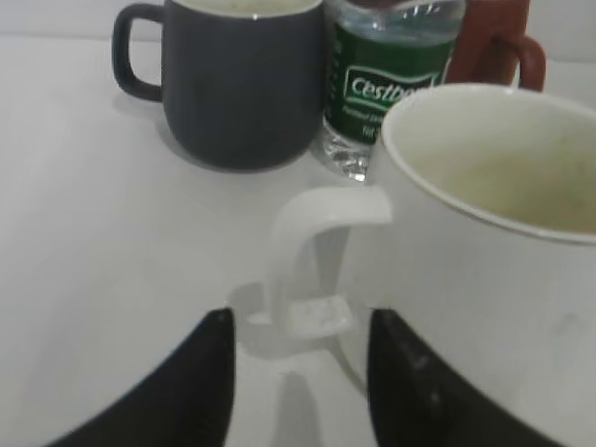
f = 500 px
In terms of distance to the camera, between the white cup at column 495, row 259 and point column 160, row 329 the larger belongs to point column 160, row 329.
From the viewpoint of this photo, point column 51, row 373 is 0.17 meters away.
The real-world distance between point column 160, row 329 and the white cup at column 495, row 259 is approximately 0.12 meters.
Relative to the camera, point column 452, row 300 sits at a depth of 0.13 meters.
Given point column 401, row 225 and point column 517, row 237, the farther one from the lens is point column 401, row 225.
